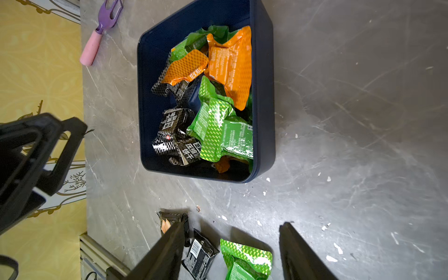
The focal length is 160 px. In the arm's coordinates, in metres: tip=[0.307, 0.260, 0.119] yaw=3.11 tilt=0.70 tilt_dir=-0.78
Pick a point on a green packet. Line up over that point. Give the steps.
Green packet: pixel (248, 261)
Going straight down, the gripper lands at: (277, 185)
Error right in the image ≈ -0.033 m
Error up in the image ≈ -0.095 m
Image right, in the arm's axes = (cos(yaw), sin(yaw)) = (cos(3.11), sin(3.11)) = (-1.000, 0.032)
Image up, in the arm's axes = (-sin(yaw), cos(yaw)) = (-0.032, -1.000)
Move = error right × image right + error up × image up = -0.033 × (-1.000, 0.032) + (-0.095) × (-0.032, -1.000) = (0.036, 0.094) m
New position = tip + move = (0.307, 0.260) + (0.036, 0.094) = (0.343, 0.354) m
Distance to move = √(0.036² + 0.094²) = 0.101 m
Lined up already (within 0.02 m)? 0.101 ≥ 0.02, so no
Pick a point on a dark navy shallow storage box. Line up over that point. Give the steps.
Dark navy shallow storage box: pixel (237, 14)
Going straight down, the gripper lands at: (277, 185)
Error right in the image ≈ -0.042 m
Error up in the image ≈ 0.192 m
Image right, in the arm's axes = (cos(yaw), sin(yaw)) = (cos(3.11), sin(3.11)) = (-1.000, 0.032)
Image up, in the arm's axes = (-sin(yaw), cos(yaw)) = (-0.032, -1.000)
Move = error right × image right + error up × image up = -0.042 × (-1.000, 0.032) + 0.192 × (-0.032, -1.000) = (0.036, -0.193) m
New position = tip + move = (0.307, 0.260) + (0.036, -0.193) = (0.343, 0.067) m
Distance to move = √(0.036² + (-0.193)²) = 0.196 m
Lined up already (within 0.02 m)? 0.196 ≥ 0.02, so no
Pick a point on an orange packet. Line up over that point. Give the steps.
Orange packet: pixel (189, 67)
Going straight down, the gripper lands at: (277, 185)
Error right in the image ≈ -0.100 m
Error up in the image ≈ 0.137 m
Image right, in the arm's axes = (cos(yaw), sin(yaw)) = (cos(3.11), sin(3.11)) = (-1.000, 0.032)
Image up, in the arm's axes = (-sin(yaw), cos(yaw)) = (-0.032, -1.000)
Move = error right × image right + error up × image up = -0.100 × (-1.000, 0.032) + 0.137 × (-0.032, -1.000) = (0.096, -0.140) m
New position = tip + move = (0.307, 0.260) + (0.096, -0.140) = (0.403, 0.120) m
Distance to move = √(0.096² + (-0.140)²) = 0.170 m
Lined up already (within 0.02 m)? 0.170 ≥ 0.02, so no
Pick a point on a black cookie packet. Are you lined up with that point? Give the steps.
Black cookie packet: pixel (203, 252)
Going straight down, the gripper lands at: (277, 185)
Error right in the image ≈ -0.100 m
Error up in the image ≈ -0.103 m
Image right, in the arm's axes = (cos(yaw), sin(yaw)) = (cos(3.11), sin(3.11)) = (-1.000, 0.032)
Image up, in the arm's axes = (-sin(yaw), cos(yaw)) = (-0.032, -1.000)
Move = error right × image right + error up × image up = -0.100 × (-1.000, 0.032) + (-0.103) × (-0.032, -1.000) = (0.103, 0.100) m
New position = tip + move = (0.307, 0.260) + (0.103, 0.100) = (0.410, 0.360) m
Distance to move = √(0.103² + 0.100²) = 0.144 m
Lined up (within 0.02 m)? 0.144 ≥ 0.02, so no
